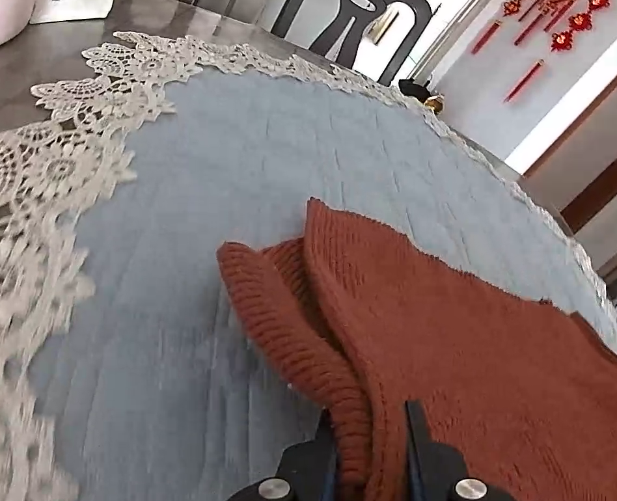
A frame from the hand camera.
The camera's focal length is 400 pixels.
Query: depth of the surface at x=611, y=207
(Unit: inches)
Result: 96.3 in, roughly.
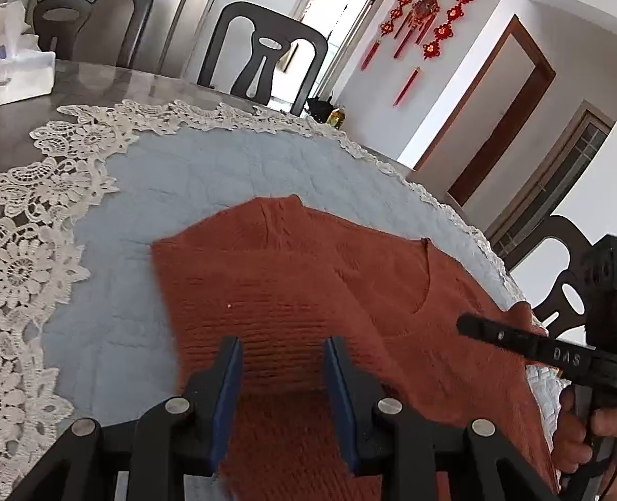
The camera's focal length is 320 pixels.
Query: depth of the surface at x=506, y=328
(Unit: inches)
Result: 7.9 in, roughly.
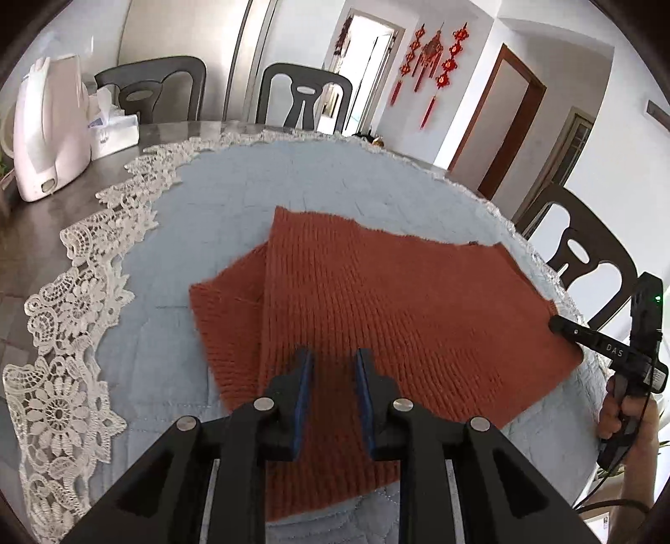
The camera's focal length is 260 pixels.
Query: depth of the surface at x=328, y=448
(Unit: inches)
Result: 3.8 in, roughly.
